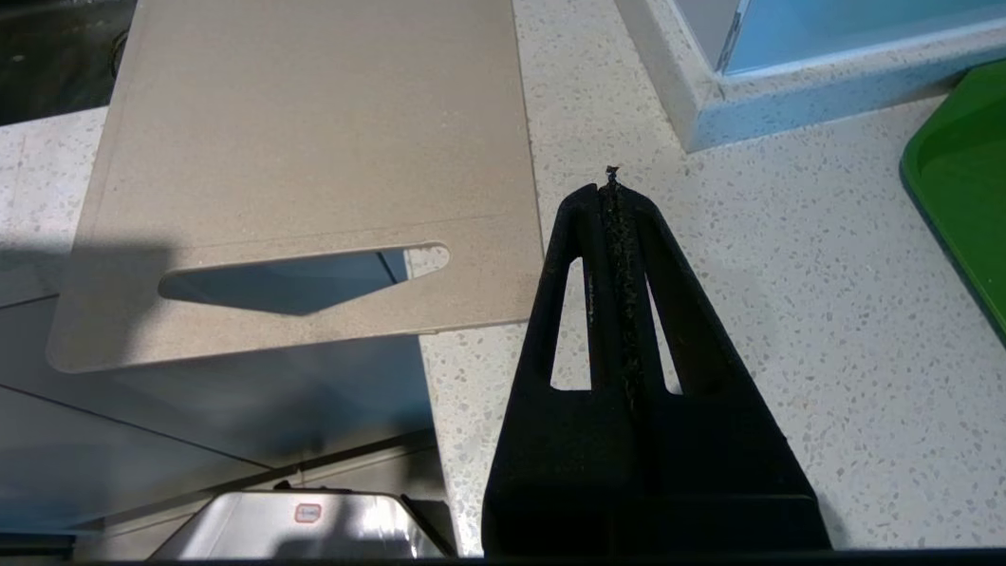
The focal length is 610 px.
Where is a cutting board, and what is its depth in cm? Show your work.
Location: (317, 91)
Edges: (102, 134), (522, 87)
Size in pixels = sqrt((522 - 102)^2 + (134 - 87)^2) = 423 px
True size ≈ 25.0 cm
Depth = focal length * true size / size in pixels = 610 * 25.0 / 423 = 36.1 cm
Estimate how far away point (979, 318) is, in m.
0.302
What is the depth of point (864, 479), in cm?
26.8
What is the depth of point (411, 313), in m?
0.305
